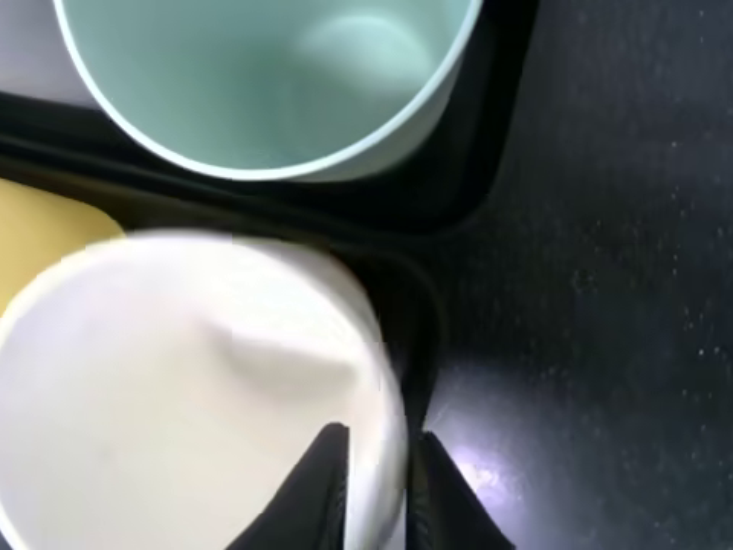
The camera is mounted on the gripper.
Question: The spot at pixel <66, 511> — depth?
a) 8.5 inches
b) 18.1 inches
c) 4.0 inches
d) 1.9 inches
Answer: c

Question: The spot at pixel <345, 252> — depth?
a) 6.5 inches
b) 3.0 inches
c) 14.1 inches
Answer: a

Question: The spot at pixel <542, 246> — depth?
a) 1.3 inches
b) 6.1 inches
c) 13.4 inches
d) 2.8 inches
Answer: b

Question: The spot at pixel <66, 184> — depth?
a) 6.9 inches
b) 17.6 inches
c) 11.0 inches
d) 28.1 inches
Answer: a

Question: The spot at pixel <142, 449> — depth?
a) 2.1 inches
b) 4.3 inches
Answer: b

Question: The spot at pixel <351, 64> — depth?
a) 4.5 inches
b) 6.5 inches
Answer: b

